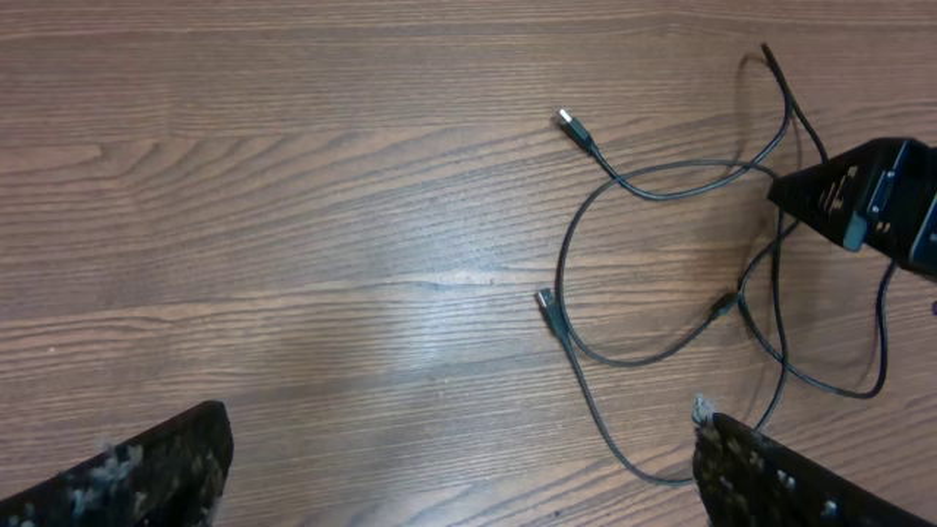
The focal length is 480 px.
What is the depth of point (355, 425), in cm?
35.2
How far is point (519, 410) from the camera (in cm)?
37.3
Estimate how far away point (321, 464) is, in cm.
34.4
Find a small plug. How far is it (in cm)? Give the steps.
Pixel: (567, 122)
Opposite edges: (557, 112), (591, 146)
Apparent size = sqrt((591 - 557)^2 + (146 - 112)^2) = 48 px
True size: about 4.1 cm
Depth = focal length * true size / apparent size = 480 * 4.1 / 48 = 41.0 cm
